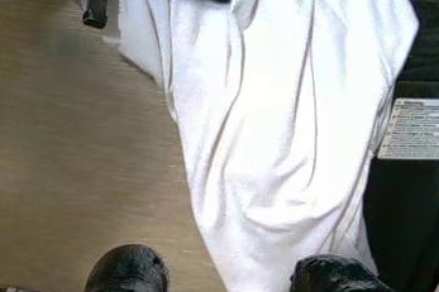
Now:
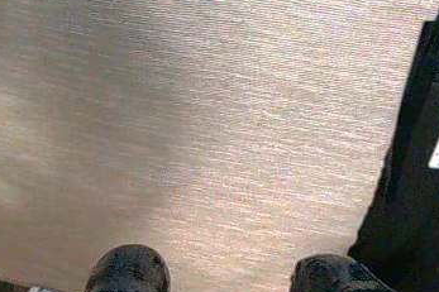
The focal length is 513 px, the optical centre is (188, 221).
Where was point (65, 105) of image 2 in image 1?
[36, 110]
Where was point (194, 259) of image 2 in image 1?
[165, 255]
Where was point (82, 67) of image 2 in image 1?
[52, 73]
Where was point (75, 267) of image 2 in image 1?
[49, 269]
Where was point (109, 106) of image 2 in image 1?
[79, 110]
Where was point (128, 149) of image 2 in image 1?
[98, 151]
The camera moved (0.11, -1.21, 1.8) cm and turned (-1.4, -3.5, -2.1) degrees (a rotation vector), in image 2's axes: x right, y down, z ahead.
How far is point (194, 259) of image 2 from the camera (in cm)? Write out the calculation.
Same point in image 1: (165, 255)
Lens distortion: small
Without the rotation = (165, 255) rotated by (1.4, 3.5, 2.1) degrees = (195, 242)
Shift in y = 242 - 259 = -17 px
Pixels from centre = 242 - 221 = 21 px
Depth = (focal length * move down - pixels from centre * move ahead) / shift = (513 * (-1.21) - 21 * 1.8) / (-17) = (-620.73 - 37.8) / (-17) = -658.53 / (-17) = 38.7 cm
